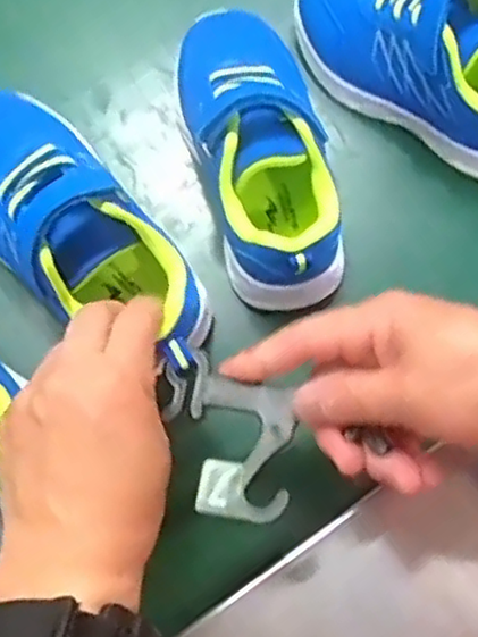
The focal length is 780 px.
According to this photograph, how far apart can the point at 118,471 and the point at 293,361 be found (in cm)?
8.9

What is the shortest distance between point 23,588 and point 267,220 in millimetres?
224

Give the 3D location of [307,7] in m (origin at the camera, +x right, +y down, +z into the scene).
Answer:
(0.038, -0.173, 0.440)

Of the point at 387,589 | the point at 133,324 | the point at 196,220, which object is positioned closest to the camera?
the point at 133,324

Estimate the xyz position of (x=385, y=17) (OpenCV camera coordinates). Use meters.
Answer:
(0.076, -0.156, 0.410)

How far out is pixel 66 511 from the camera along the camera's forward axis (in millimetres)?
285

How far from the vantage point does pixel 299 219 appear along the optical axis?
0.414 metres

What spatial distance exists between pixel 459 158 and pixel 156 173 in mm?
167

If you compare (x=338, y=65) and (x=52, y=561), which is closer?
(x=52, y=561)

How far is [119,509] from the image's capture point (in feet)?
0.939

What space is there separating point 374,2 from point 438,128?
0.074 metres

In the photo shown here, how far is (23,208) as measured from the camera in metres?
0.368

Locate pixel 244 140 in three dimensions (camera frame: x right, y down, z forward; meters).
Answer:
(0.003, -0.087, 0.383)

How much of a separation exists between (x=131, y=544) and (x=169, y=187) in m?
0.216

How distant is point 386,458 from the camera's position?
31.9cm

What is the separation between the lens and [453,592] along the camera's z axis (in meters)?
0.386

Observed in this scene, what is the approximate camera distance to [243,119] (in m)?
0.381

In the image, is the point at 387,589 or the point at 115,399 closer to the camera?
the point at 115,399

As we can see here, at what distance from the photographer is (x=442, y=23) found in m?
0.380

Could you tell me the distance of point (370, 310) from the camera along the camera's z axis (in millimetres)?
319

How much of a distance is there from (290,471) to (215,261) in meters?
0.123

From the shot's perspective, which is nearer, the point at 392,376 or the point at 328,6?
the point at 392,376

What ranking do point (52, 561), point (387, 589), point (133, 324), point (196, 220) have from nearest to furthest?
1. point (52, 561)
2. point (133, 324)
3. point (387, 589)
4. point (196, 220)
